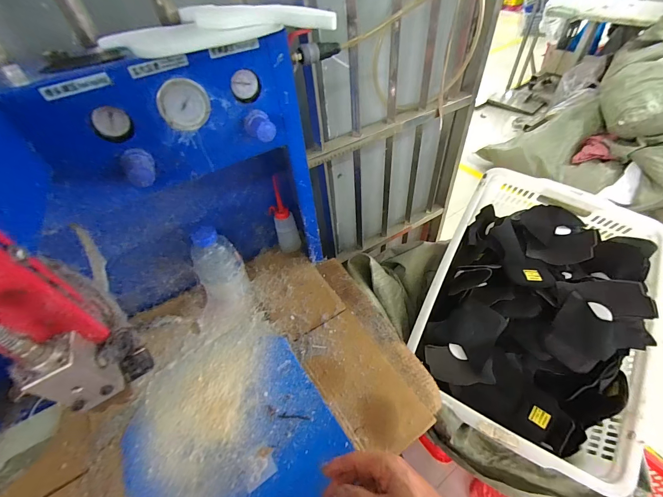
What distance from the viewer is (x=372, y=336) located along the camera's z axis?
553mm

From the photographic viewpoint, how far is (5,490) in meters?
0.440

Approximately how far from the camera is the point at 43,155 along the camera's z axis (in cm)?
32.3

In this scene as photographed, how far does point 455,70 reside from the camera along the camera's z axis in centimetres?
71.9

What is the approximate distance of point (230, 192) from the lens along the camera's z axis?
0.579 metres

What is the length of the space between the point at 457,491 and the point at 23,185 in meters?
1.192

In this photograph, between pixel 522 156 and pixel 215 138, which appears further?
pixel 522 156

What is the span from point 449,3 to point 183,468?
3.091 feet

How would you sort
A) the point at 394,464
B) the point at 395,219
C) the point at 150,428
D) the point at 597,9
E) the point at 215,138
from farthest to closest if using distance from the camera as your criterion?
1. the point at 597,9
2. the point at 395,219
3. the point at 150,428
4. the point at 215,138
5. the point at 394,464

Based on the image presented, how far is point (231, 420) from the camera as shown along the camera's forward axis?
471 mm

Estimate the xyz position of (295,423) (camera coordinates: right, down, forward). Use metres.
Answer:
(-0.057, 0.275, 0.464)

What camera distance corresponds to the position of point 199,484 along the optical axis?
0.424 m

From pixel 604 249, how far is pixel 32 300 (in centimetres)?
93.8

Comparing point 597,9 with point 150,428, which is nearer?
point 150,428

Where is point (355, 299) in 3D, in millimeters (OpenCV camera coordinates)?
(50, 108, 619)

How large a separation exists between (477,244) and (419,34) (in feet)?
1.664

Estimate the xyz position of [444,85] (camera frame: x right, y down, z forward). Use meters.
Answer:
(0.276, -0.398, 0.718)

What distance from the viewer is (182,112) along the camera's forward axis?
0.360m

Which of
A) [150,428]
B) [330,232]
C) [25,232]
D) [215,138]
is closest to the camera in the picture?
[25,232]

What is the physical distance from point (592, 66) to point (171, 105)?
2346mm

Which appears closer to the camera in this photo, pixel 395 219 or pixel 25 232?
pixel 25 232

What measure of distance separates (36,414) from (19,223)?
0.488 meters

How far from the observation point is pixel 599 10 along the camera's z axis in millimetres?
1684
